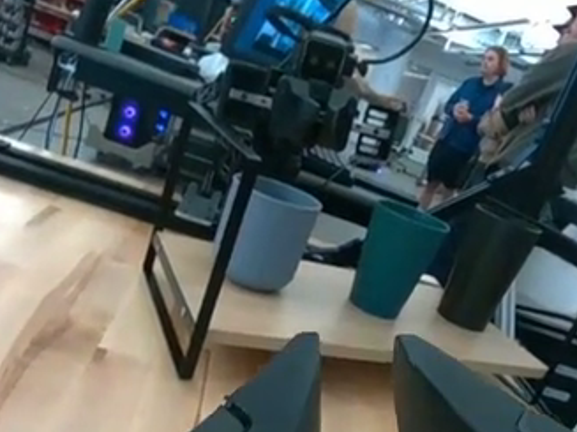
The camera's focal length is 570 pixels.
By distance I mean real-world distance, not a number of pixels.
Q1. how far between the spot at (2, 323) and the spot at (359, 325)
A rough figure will do.
A1. Somewhere around 317 mm.

Q2. The spot at (339, 320) or the spot at (438, 422), which one's closer?
A2. The nearer one is the spot at (438, 422).

Q3. Depth check: which is nearer the camera, the spot at (57, 358) or the spot at (359, 325)?
A3. Looks like the spot at (57, 358).

Q4. Distance of the spot at (2, 323) from the lens? A rough figure will do.
A4. 455 mm from the camera.

Q5. Give me the depth of the spot at (339, 71). A rough figure will do.
A5. 549 mm, roughly.

Q6. Checking: how far is the spot at (466, 260) from my camera right now? A rough figure will do.
A6. Close to 693 mm.

Q7. Measure how far the spot at (339, 320) and the spot at (466, 260) are from each other. A rough figure will do.
A7. Close to 224 mm.

